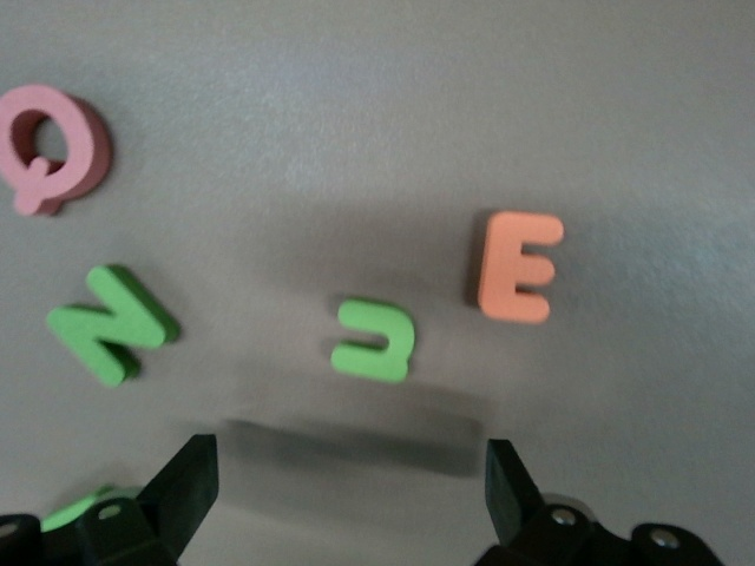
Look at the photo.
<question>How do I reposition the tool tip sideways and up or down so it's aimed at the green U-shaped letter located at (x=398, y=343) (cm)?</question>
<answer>right by 1.6 cm and up by 4.7 cm</answer>
